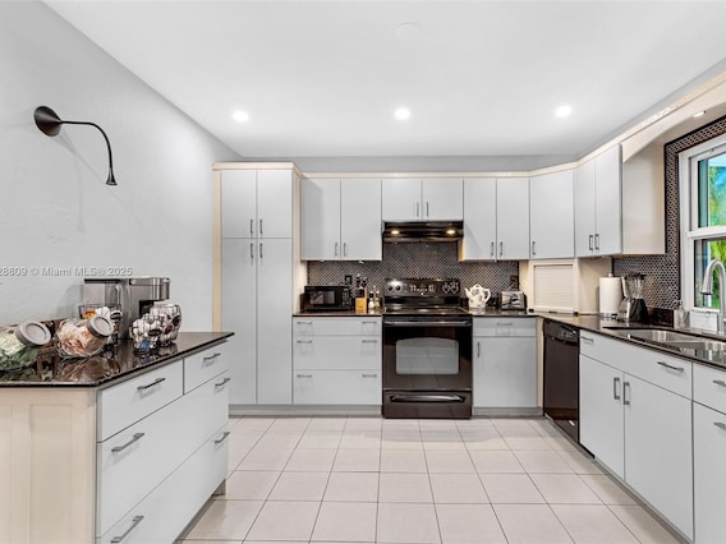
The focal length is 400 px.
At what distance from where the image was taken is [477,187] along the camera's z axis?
151 inches

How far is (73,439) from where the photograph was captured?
1.28 m

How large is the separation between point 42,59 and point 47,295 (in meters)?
1.08

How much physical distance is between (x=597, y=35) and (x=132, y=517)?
3004mm

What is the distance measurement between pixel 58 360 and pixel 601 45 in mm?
2957

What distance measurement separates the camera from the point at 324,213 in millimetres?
3901

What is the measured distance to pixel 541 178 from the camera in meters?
3.71

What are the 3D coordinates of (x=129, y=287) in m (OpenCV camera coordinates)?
(-1.21, 0.08, 2.13)

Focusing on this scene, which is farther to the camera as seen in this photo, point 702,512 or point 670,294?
point 670,294

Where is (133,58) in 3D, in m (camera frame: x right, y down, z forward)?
(-1.32, -1.23, 2.34)

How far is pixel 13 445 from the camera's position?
1.30 meters

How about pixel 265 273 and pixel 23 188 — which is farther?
pixel 265 273

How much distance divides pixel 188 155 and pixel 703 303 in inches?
153

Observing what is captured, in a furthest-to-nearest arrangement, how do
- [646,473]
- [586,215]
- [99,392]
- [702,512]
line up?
1. [586,215]
2. [646,473]
3. [702,512]
4. [99,392]

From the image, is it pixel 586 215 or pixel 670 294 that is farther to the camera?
pixel 586 215

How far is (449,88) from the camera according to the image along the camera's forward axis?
2.64 metres

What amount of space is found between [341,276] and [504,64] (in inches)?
97.8

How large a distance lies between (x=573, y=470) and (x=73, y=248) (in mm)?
3193

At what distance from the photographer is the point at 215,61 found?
2.36m

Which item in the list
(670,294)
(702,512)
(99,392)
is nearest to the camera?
(99,392)

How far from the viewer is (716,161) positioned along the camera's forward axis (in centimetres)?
254

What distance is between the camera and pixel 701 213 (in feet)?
8.82

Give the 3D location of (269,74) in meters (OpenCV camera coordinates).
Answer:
(-0.58, -1.23, 2.50)
